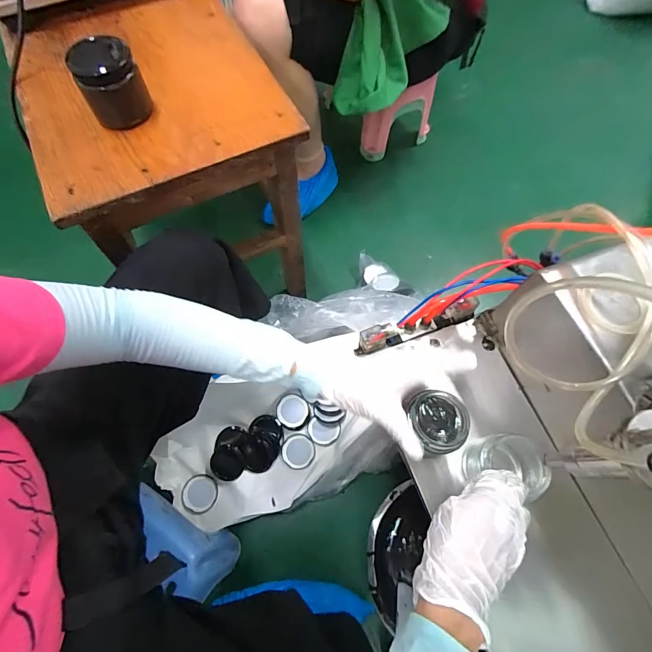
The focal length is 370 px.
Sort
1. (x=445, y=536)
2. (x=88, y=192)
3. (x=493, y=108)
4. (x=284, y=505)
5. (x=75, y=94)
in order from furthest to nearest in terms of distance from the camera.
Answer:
(x=493, y=108), (x=284, y=505), (x=75, y=94), (x=88, y=192), (x=445, y=536)

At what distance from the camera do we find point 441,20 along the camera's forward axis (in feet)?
2.199

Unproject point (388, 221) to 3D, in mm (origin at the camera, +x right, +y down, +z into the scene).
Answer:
(155, -266, 952)

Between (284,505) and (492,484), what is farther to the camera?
(284,505)

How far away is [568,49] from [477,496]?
1.566 m

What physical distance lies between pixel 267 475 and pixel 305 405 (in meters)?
0.150

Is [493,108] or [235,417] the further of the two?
[493,108]

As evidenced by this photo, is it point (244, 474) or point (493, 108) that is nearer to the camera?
point (244, 474)

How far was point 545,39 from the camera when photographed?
1.264 metres

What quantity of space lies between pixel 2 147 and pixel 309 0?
117.9cm

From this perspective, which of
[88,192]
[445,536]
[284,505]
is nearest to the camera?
[445,536]

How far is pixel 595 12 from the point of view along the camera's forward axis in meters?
1.294

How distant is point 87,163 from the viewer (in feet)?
1.309

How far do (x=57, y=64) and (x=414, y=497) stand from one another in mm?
875

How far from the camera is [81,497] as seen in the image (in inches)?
13.22

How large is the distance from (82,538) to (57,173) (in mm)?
371

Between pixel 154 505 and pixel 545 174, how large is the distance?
1306 mm

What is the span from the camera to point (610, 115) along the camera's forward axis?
118.0 cm

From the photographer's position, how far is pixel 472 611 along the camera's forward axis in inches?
10.78

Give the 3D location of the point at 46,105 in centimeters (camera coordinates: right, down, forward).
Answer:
(-34.2, -26.8, 43.6)

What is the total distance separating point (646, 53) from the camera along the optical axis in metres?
1.238

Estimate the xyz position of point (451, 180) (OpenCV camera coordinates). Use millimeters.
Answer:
(379, -444, 1149)

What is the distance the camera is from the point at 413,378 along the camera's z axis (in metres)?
0.370
